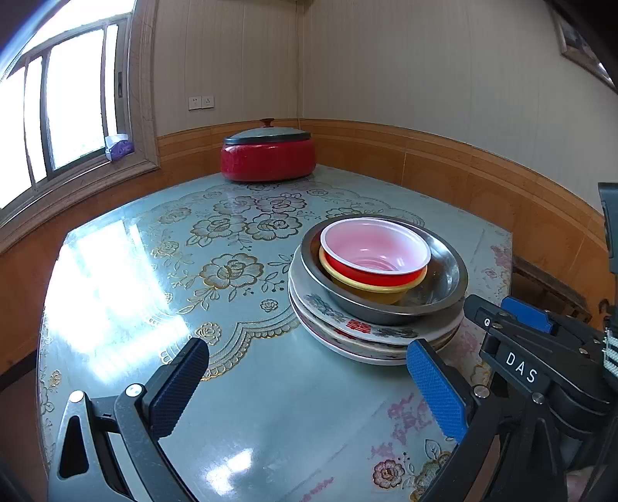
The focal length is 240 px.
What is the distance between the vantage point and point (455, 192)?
1.11 m

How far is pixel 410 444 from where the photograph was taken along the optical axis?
0.472 ft

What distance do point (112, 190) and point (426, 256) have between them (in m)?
1.46

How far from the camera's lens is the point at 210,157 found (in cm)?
130.1

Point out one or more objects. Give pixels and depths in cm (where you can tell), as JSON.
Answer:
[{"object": "tissue pack", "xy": [117, 148]}, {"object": "yellow bowl", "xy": [370, 293], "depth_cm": 21.0}, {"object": "grey lid", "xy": [268, 134], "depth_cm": 61.4}, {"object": "steel basin", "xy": [443, 278], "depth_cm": 23.2}, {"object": "red bowl", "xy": [374, 251], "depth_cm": 27.7}, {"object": "flowered table", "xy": [270, 405], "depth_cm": 17.9}]

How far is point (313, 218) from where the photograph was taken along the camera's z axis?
47.3cm

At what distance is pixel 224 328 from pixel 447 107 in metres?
1.46

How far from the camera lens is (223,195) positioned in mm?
603

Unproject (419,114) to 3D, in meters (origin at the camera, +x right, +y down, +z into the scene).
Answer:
(0.649, -0.901, 1.051)

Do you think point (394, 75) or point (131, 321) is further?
point (394, 75)

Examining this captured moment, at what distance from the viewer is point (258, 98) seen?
131.9cm

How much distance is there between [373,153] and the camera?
4.564ft

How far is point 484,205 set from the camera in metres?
1.01

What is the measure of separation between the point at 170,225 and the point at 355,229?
403 mm

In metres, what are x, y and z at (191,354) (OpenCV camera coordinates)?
(-0.048, 0.035, 0.086)

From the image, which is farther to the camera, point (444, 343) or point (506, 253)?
point (506, 253)

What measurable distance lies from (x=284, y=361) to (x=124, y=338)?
0.656ft

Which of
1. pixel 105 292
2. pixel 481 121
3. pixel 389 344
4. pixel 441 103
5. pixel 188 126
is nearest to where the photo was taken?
pixel 389 344
